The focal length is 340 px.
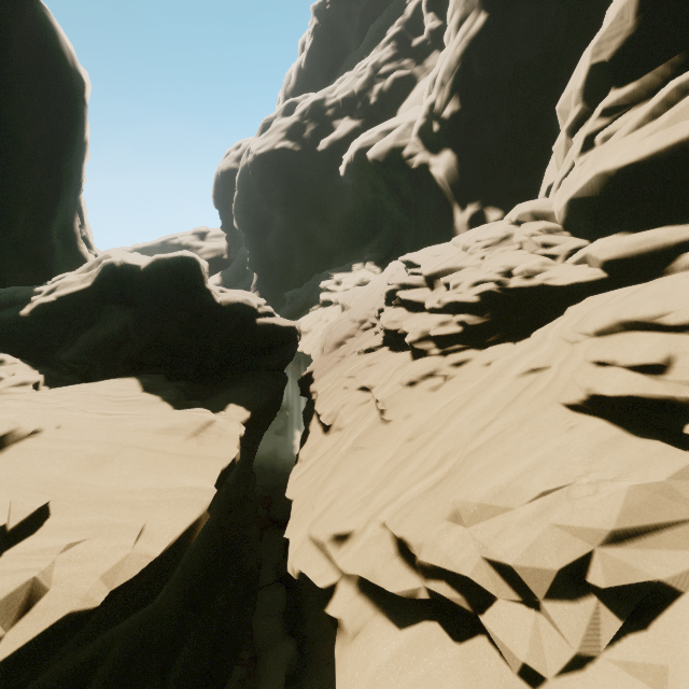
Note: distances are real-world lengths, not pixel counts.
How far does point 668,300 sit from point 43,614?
10213 mm

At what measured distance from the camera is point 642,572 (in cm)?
392

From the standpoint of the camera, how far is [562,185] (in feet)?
37.1

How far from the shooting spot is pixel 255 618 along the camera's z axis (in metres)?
15.8

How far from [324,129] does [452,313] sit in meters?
48.1

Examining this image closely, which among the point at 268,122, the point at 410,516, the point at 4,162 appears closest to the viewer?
the point at 410,516

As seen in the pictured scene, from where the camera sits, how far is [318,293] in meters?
38.0

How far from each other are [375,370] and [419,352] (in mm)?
1844

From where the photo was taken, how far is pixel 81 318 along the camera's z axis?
14039 millimetres

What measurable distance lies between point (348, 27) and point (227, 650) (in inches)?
3407

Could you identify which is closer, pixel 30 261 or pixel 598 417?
pixel 598 417

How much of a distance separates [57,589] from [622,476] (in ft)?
24.1

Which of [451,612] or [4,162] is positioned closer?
[451,612]

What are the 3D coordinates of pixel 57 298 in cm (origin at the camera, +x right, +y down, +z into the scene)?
(-1130, -180, 1356)

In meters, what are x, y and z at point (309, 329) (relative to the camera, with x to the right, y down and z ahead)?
(-3.31, -1.38, 32.62)

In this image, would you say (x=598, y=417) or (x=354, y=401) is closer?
(x=598, y=417)

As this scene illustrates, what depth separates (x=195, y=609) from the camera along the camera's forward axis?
936cm

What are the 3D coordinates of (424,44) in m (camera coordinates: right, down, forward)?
(9.90, -37.02, 42.53)

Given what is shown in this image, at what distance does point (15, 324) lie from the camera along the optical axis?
13.4m

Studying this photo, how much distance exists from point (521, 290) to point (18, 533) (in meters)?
11.8

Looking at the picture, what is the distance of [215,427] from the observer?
9.07m

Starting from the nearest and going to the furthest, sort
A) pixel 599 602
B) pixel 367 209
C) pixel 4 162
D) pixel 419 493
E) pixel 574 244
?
pixel 599 602, pixel 419 493, pixel 574 244, pixel 4 162, pixel 367 209

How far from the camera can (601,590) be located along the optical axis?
12.9 feet
